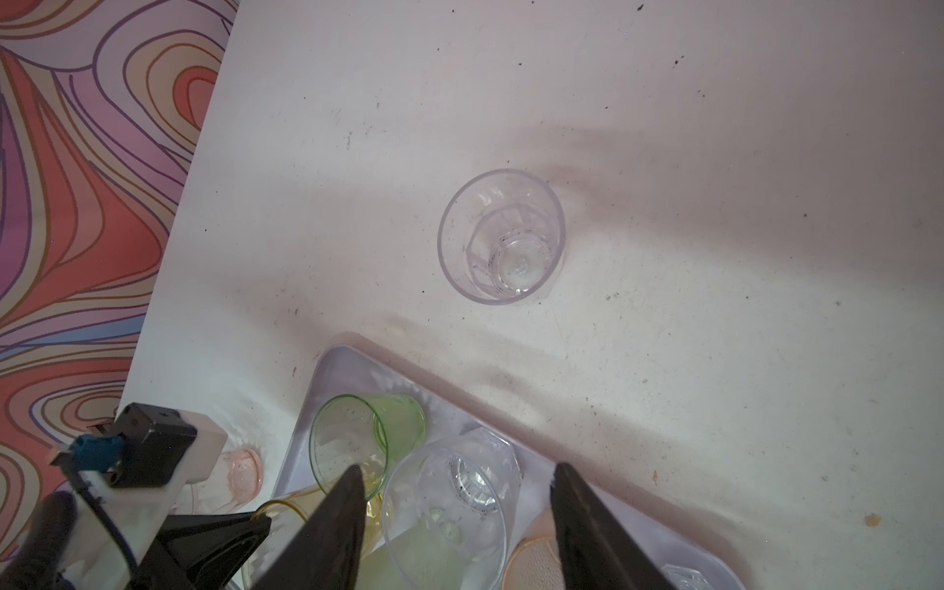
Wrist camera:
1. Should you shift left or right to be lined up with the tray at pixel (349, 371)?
left
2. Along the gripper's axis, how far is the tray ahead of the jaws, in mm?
215 mm
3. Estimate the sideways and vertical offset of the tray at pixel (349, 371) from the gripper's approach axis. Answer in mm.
left 116 mm, then down 136 mm
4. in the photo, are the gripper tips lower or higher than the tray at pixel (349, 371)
lower
